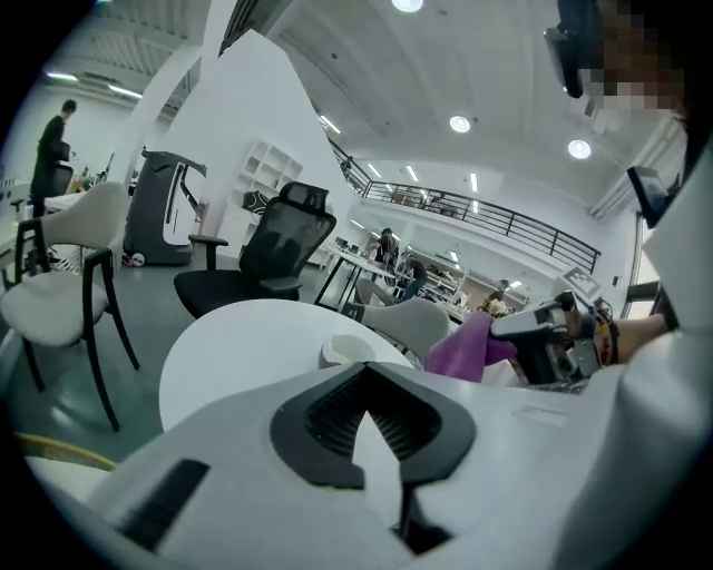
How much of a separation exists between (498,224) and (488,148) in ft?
7.192

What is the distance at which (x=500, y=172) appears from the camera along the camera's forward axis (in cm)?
347.2

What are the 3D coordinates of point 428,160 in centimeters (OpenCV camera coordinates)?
(202.9, -385.5, 462.6)

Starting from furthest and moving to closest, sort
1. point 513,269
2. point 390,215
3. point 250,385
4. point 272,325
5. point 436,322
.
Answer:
point 390,215, point 513,269, point 436,322, point 272,325, point 250,385

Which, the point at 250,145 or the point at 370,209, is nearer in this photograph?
the point at 250,145

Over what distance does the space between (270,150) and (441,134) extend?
4.799 meters

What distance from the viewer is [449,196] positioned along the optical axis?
4832 millimetres

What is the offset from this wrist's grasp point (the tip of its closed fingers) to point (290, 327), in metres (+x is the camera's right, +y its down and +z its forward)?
(-0.184, 0.060, 0.258)

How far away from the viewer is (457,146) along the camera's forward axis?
12.670ft

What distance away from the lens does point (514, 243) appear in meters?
3.549

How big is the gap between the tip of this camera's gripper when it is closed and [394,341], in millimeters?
843

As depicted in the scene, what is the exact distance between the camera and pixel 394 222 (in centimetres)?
564.1

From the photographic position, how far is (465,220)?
14.264ft

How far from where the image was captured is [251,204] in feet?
7.306

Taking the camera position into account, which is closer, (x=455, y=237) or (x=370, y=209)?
(x=455, y=237)

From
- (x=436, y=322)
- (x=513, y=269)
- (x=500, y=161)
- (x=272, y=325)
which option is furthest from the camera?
(x=513, y=269)

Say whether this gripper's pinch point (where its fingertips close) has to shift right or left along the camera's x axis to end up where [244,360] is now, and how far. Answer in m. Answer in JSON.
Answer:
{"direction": "left", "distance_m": 0.209}

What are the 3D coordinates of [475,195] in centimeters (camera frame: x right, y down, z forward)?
(339.7, -262.1, 438.8)

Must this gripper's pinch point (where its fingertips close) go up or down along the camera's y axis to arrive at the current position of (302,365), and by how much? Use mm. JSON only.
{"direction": "down", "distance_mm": 108}

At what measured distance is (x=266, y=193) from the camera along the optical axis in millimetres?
2564

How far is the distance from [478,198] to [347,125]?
5.200 m

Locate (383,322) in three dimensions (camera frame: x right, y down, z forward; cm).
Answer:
(10.1, 23.6, 90.9)

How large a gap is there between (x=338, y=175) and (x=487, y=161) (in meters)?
4.187

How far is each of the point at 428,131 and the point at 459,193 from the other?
7.202 ft

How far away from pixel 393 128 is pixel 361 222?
3.512 m

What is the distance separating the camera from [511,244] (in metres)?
3.585

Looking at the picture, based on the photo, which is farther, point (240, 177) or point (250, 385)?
point (240, 177)
